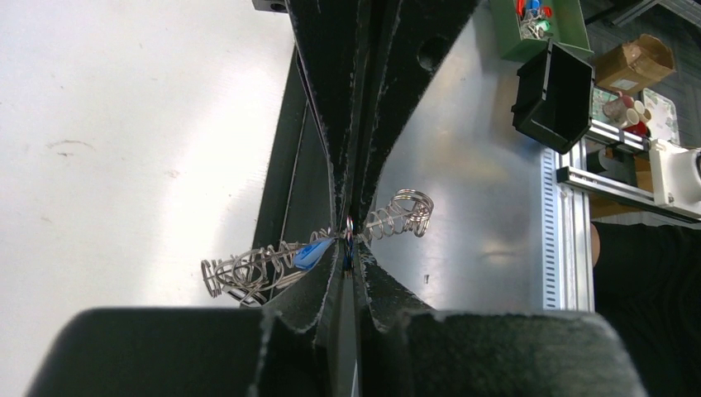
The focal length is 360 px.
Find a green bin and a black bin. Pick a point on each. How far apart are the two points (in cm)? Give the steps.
Green bin: pixel (519, 50), depth ≈ 69.3 cm
Black bin: pixel (546, 119), depth ≈ 72.2 cm
Difference in the image plane ≈ 14.6 cm
Depth difference = 72.2 − 69.3 = 2.9 cm
Distance = √(difference in the image plane² + depth difference²) = √(14.6² + 2.9²) = 14.9 cm
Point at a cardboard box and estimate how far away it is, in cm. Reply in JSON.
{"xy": [634, 66], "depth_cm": 216.4}
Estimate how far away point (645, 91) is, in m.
2.503
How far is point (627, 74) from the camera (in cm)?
221.0
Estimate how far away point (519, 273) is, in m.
0.619
